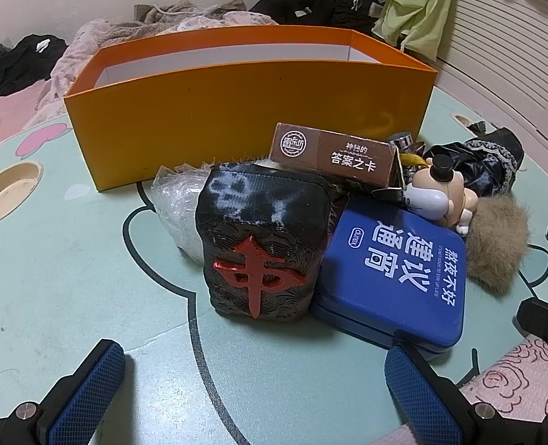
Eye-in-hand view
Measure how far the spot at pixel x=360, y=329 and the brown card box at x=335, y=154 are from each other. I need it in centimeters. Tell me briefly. Around 7.2 cm, point to point.
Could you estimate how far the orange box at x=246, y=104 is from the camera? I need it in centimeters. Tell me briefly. 16.2 cm, roughly.
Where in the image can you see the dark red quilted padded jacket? The camera can't see the dark red quilted padded jacket from here.
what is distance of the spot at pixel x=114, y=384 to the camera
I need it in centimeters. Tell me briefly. Somewhere near 8.7 cm.
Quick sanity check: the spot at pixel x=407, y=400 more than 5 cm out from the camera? yes
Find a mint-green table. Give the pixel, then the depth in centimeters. x=3, y=300, 11.0 cm
